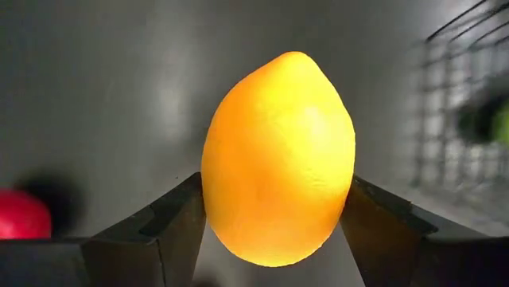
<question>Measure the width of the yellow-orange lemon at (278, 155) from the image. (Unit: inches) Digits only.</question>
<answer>2.0</answer>
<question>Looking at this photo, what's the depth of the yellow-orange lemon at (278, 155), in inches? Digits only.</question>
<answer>3.0</answer>
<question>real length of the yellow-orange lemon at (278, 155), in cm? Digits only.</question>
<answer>7.2</answer>
